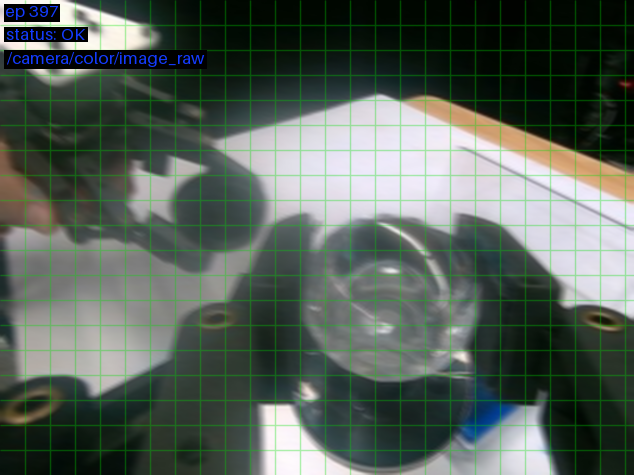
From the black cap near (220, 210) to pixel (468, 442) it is eighteen centimetres.
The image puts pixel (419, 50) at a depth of one hundred forty-seven centimetres.
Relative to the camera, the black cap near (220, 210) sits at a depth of twenty-four centimetres.
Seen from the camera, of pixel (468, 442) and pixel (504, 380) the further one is pixel (468, 442).
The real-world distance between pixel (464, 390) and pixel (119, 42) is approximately twenty-two centimetres.
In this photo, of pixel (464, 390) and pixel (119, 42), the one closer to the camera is pixel (464, 390).
